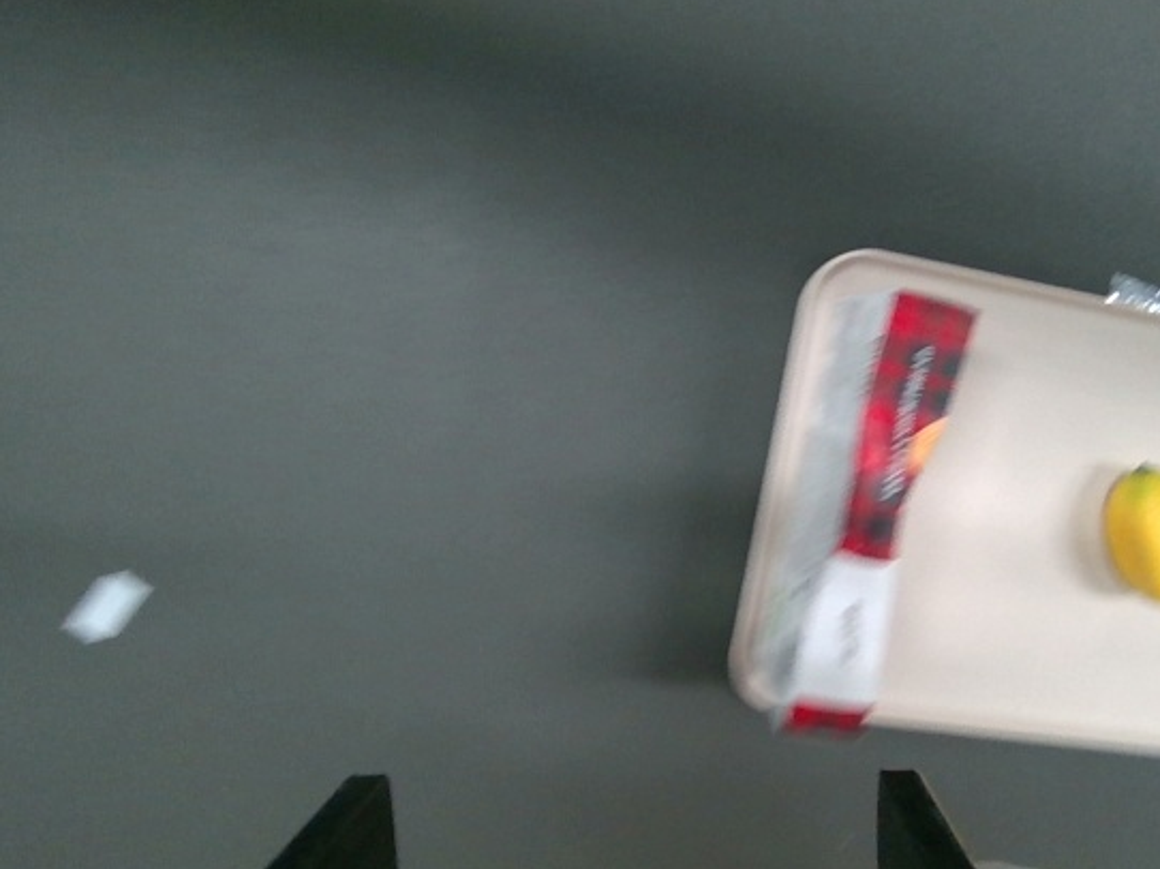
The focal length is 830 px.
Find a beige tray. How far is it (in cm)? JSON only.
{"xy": [1019, 641], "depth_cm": 51.2}
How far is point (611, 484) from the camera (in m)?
0.464
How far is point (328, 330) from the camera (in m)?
0.431
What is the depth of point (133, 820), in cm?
46.6
